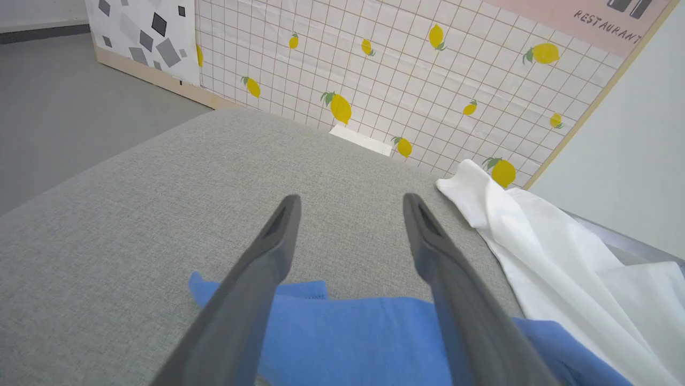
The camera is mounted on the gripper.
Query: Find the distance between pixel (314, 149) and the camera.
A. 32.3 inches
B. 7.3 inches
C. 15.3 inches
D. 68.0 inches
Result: C.
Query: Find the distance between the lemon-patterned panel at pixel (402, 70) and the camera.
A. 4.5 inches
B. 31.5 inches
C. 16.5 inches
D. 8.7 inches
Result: B.
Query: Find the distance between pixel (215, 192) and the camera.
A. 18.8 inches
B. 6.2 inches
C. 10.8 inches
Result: C.
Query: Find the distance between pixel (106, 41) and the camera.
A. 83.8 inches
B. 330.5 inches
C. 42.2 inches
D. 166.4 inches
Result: C.
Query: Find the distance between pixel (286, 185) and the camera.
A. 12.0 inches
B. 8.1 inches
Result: A.
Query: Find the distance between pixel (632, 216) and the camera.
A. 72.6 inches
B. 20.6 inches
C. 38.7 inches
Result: C.
